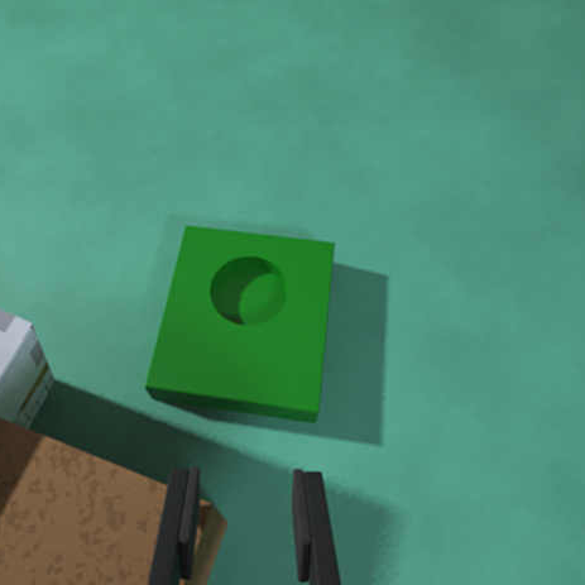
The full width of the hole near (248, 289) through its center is 3 cm.
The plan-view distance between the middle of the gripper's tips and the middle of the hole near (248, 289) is 8 cm.
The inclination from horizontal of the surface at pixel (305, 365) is 0°.
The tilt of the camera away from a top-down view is 27°.
